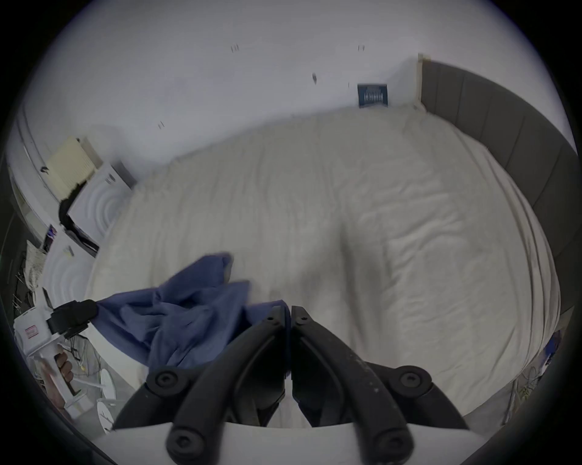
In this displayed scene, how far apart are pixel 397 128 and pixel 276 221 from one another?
1.851ft

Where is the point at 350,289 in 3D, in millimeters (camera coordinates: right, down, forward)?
(95, 90, 255)

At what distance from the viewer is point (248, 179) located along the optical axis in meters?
0.482

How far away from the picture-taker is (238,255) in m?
0.340

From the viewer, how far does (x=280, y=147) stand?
557 millimetres

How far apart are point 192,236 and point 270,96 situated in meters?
0.817

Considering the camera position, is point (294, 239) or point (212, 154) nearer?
point (294, 239)

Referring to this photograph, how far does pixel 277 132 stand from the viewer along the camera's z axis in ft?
2.156

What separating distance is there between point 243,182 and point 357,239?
1.161 ft

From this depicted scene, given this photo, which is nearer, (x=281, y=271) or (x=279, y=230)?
(x=281, y=271)

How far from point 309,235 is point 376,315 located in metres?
0.183

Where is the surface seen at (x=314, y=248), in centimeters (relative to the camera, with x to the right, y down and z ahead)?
(4.2, 2.9, 30.9)

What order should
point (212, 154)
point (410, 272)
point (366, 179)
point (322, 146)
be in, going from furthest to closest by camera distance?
point (212, 154) > point (322, 146) > point (366, 179) > point (410, 272)

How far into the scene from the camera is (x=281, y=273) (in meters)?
0.298

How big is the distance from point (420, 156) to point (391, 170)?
132 mm

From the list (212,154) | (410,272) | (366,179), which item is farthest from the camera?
(212,154)

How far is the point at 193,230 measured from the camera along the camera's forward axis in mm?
420

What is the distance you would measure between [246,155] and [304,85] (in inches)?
21.34

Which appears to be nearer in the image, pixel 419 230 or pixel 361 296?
pixel 361 296

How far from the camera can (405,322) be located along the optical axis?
202mm

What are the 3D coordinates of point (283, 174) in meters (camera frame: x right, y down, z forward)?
(-0.019, -0.158, 0.452)

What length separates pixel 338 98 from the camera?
0.729 metres

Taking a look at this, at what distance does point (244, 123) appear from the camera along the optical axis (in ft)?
2.779
